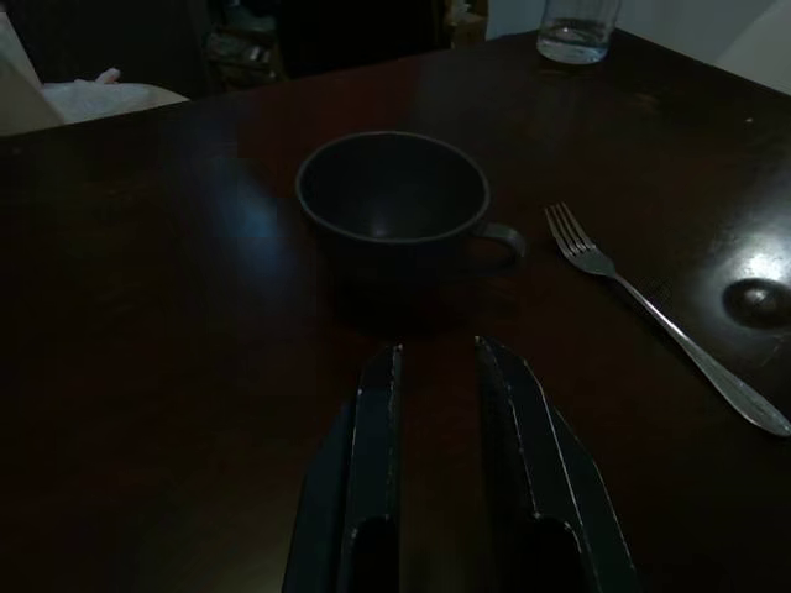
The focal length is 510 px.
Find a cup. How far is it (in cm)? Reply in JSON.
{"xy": [393, 203], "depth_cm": 29.2}
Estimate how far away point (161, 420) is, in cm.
22.2
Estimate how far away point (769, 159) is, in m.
0.39
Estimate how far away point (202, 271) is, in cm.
28.9
